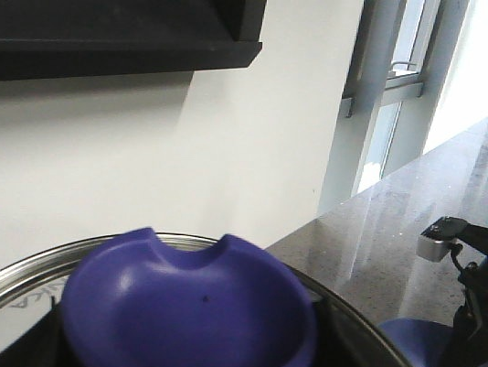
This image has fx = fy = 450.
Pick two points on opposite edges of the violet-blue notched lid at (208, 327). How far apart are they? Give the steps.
Actual size ≈ 5.5 cm
Endpoints: (62, 317), (316, 335)
Apparent size = √((316 - 62)² + (335 - 317)²) = 255 px
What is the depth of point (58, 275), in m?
0.18
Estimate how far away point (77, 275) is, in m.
0.11
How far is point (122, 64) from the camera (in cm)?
30.5
